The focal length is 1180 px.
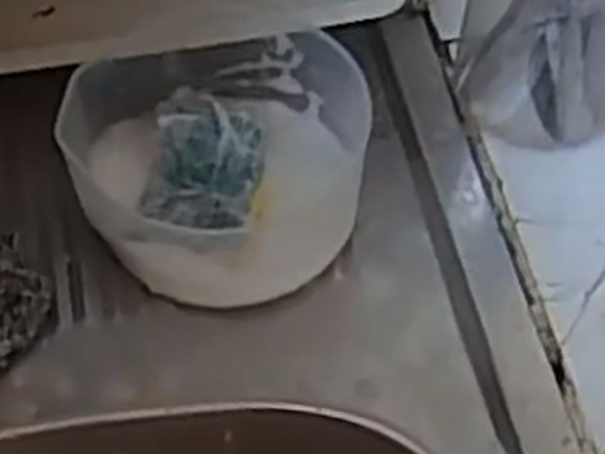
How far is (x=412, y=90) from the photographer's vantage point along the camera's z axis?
2.221ft

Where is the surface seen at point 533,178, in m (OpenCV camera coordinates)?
(0.120, -0.024, 0.638)

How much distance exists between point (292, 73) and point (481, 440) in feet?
0.72

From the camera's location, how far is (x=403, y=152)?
0.66m

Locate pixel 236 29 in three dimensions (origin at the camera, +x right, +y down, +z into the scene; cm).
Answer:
(-3.7, -10.7, 65.5)

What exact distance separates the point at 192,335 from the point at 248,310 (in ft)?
0.10

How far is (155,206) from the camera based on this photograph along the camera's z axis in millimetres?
607

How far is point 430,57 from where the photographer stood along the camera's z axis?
69.5 centimetres

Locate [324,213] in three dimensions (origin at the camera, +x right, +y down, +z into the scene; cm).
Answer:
(1.1, -0.6, 60.1)

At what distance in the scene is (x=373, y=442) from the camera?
0.57 meters

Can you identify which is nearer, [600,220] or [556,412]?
[556,412]

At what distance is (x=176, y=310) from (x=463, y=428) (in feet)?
0.50

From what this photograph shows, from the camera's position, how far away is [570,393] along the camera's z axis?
56.5cm

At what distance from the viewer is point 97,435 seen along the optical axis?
57.0cm

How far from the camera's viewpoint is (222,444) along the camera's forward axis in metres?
0.59

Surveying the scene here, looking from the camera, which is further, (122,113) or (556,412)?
(122,113)

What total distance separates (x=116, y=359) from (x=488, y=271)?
19.2 centimetres

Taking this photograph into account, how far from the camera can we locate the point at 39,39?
69.6 cm

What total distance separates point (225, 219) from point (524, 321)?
0.16m

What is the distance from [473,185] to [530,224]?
36 millimetres
